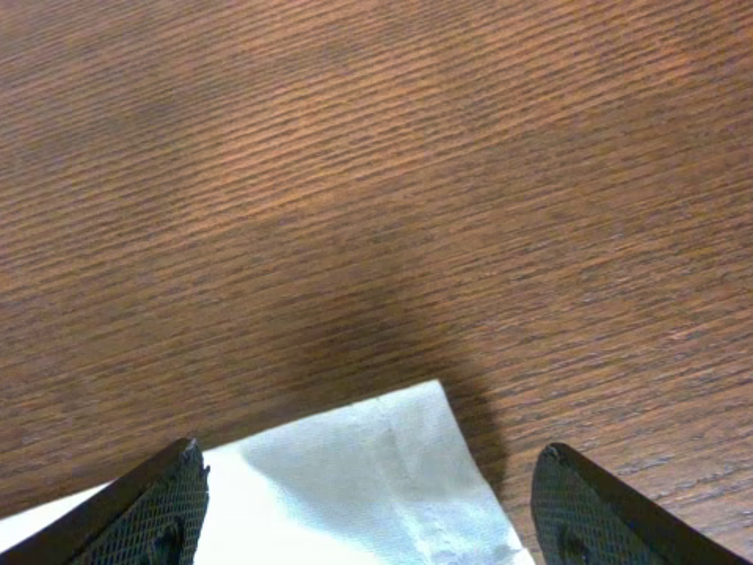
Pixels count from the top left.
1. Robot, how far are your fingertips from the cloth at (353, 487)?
2.0 centimeters
